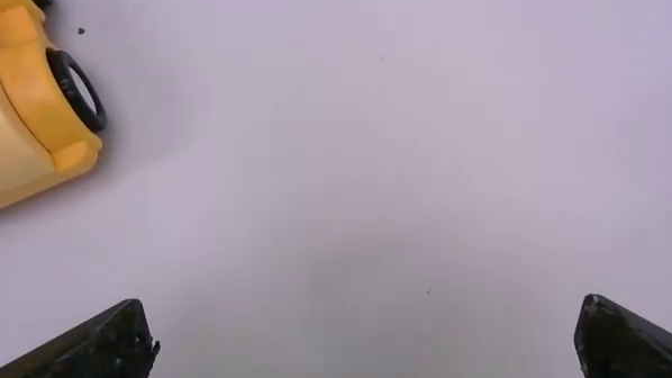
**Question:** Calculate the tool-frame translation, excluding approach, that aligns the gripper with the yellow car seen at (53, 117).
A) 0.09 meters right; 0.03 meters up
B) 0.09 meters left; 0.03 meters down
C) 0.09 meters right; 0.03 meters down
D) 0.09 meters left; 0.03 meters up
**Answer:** D

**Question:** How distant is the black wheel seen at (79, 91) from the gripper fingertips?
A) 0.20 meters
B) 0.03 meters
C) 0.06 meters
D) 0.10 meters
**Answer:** D

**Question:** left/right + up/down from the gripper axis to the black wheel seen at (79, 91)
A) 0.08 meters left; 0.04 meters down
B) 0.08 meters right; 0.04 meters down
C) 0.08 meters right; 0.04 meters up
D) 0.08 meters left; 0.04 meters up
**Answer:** D

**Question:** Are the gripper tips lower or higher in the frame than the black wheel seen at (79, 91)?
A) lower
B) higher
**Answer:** A

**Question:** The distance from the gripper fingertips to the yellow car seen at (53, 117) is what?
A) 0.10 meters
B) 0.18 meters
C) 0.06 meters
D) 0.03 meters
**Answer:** A

